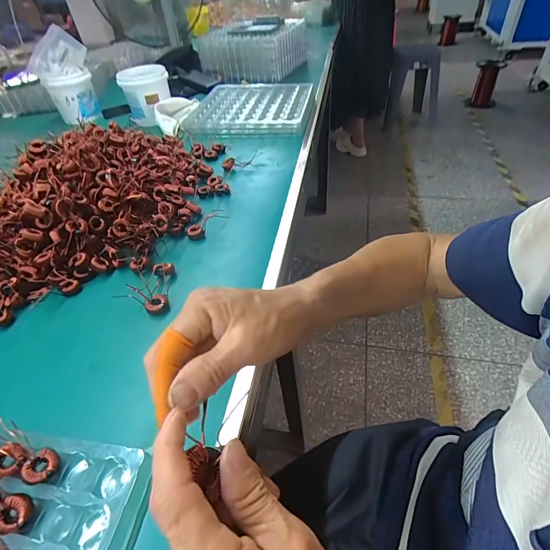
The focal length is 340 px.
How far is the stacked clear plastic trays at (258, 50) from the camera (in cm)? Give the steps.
Opposite edges: (196, 50), (307, 50)
Actual span: about 35.2 cm
Apparent span = 307 - 196 = 111 px
Depth = focal length * actual span / apparent span = 340 * 35.2 / 111 = 107.8 cm
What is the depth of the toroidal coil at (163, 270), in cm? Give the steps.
Opposite edges: (152, 270), (174, 269)
Actual span: about 3.0 cm
Apparent span = sqrt((174 - 152)^2 + (270 - 269)^2) = 22 px
Depth = focal length * actual span / apparent span = 340 * 3.0 / 22 = 46.4 cm
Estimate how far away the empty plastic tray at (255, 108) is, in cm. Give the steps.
Opposite edges: (182, 122), (306, 121)
Actual span: about 31.3 cm
Apparent span = sqrt((306 - 182)^2 + (122 - 121)^2) = 124 px
Depth = focal length * actual span / apparent span = 340 * 31.3 / 124 = 85.8 cm
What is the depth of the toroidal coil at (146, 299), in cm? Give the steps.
Opposite edges: (113, 297), (168, 311)
Actual span: about 7.1 cm
Apparent span = sqrt((168 - 113)^2 + (311 - 297)^2) = 57 px
Depth = focal length * actual span / apparent span = 340 * 7.1 / 57 = 42.4 cm
